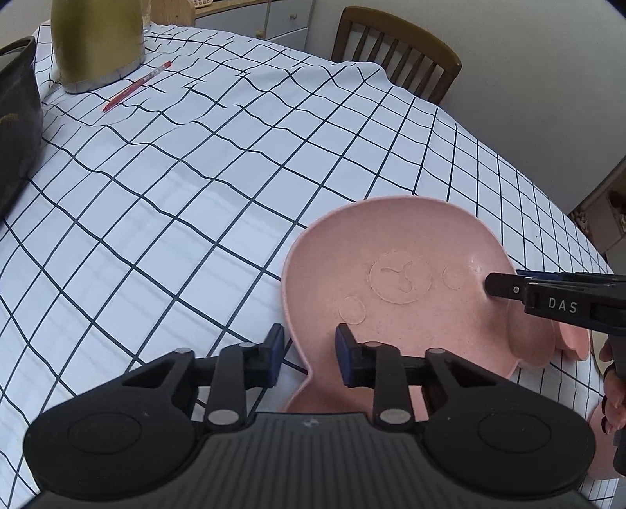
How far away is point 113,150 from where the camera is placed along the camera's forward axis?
0.713ft

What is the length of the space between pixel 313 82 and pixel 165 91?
0.613 ft

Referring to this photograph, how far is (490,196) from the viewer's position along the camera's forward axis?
0.301 metres

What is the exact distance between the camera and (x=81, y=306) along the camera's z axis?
0.496 feet

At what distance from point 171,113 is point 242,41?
0.793 feet

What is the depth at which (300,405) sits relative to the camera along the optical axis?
136 mm

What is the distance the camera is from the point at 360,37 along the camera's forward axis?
80.2 centimetres

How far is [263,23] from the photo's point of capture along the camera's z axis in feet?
1.994

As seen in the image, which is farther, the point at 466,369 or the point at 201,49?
the point at 201,49

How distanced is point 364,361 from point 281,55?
43.9 cm

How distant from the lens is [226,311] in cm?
17.7

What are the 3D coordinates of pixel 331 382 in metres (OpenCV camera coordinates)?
(0.012, 0.065, 0.147)

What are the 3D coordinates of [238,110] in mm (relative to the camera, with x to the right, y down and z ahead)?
(-74, -156, 270)

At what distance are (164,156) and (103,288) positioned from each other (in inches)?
5.01

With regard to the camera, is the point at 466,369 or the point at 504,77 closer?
the point at 466,369

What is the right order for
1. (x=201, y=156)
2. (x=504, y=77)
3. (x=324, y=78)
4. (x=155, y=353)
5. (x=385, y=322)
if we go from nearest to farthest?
(x=155, y=353) → (x=385, y=322) → (x=201, y=156) → (x=324, y=78) → (x=504, y=77)

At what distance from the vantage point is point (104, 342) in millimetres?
146

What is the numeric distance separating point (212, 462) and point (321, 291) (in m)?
0.135

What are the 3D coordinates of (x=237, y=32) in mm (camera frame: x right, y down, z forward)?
(-179, -562, 545)

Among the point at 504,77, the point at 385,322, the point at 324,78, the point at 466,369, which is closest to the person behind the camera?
the point at 466,369

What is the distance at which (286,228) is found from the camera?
21.6 cm

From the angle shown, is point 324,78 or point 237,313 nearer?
point 237,313
